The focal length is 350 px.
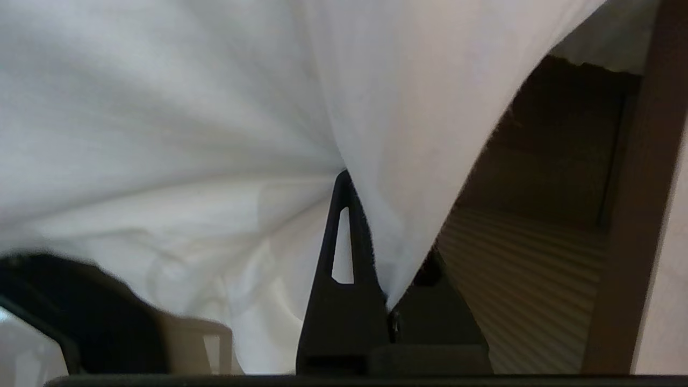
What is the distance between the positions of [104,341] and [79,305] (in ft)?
0.179

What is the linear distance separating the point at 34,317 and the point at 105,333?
97 millimetres

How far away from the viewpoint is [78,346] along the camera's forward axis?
0.369 m

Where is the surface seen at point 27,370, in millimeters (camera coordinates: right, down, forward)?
(-320, 177, 344)

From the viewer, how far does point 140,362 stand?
47.9cm

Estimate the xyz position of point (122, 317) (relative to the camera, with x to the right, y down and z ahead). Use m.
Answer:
(-0.319, 0.177, 0.489)

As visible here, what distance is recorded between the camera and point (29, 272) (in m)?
0.399

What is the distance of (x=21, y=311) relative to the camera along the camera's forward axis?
0.340 m

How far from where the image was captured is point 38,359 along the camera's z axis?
1.130ft

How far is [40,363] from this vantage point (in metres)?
0.345

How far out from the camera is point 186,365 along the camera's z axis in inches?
22.60

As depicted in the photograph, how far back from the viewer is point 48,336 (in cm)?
34.5

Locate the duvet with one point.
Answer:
(187, 135)
